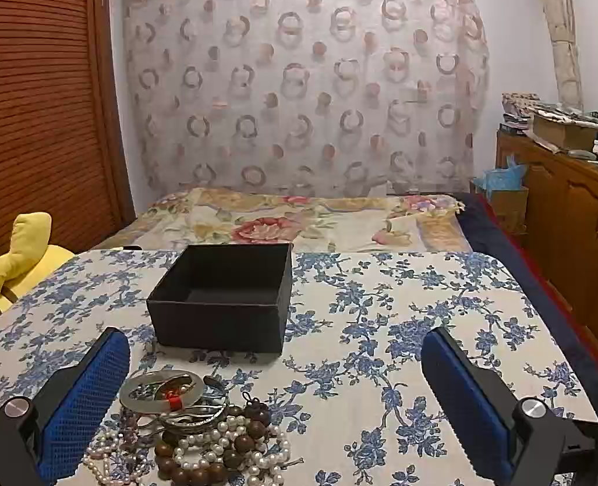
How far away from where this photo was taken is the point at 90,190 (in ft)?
4.015

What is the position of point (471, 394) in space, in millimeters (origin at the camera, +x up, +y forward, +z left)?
(-39, 79, -45)

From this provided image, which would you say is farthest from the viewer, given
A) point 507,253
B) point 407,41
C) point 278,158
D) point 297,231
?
point 278,158

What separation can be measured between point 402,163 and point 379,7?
996 millimetres

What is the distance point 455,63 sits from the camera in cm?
184.0

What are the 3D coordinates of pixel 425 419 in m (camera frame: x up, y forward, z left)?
(-0.139, 0.246, -0.101)

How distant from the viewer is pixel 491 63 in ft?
6.005

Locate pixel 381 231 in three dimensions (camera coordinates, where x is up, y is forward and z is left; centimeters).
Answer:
(4.0, 125.7, -29.3)

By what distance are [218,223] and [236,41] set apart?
1.290 m

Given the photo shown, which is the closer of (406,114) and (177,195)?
(177,195)

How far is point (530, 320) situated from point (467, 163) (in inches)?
79.56

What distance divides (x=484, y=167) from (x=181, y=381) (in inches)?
92.39

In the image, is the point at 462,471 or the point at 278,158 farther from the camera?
the point at 278,158

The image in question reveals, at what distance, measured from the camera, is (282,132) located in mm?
2162

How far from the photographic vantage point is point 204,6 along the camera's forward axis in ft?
6.062

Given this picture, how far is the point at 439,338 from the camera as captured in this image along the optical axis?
102mm

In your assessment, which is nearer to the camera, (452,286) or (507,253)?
(452,286)

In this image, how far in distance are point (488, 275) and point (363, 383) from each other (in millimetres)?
252

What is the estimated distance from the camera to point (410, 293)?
41.0 cm

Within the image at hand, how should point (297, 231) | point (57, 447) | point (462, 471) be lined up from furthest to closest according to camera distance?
point (297, 231) → point (462, 471) → point (57, 447)

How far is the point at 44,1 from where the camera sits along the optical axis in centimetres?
77.6

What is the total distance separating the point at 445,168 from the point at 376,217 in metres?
1.058

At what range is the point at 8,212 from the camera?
796 millimetres
